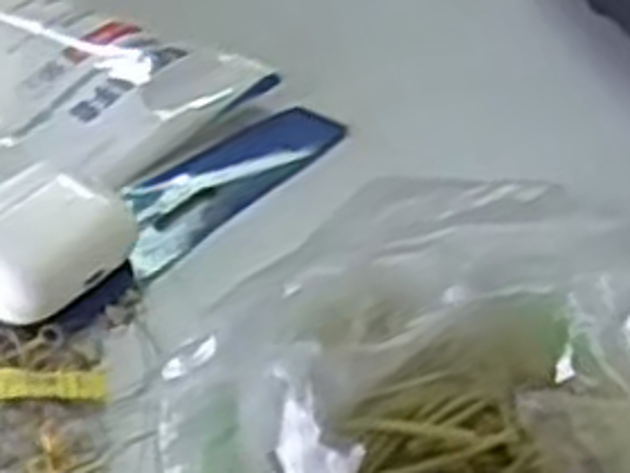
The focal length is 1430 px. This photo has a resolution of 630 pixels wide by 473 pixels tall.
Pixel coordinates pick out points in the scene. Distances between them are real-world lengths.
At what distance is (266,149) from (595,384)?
170mm

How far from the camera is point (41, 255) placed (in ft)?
1.330

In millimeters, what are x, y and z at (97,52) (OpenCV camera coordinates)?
(-77, -65, 502)

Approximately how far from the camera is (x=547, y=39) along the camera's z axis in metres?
0.586

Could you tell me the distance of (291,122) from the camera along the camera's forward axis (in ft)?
1.673

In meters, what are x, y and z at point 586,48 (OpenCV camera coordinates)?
(0.104, -0.073, 0.577)

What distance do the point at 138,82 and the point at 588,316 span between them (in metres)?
0.199

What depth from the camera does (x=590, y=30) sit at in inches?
22.90

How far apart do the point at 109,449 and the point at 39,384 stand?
29 mm

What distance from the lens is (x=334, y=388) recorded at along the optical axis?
36.6 centimetres

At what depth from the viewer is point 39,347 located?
1.310 feet

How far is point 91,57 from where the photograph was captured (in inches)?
19.69

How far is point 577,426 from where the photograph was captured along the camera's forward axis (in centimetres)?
35.6

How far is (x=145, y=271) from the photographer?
439 millimetres

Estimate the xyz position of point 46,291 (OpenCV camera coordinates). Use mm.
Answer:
(-77, 16, 405)

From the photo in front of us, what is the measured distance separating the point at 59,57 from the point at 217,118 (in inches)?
2.35
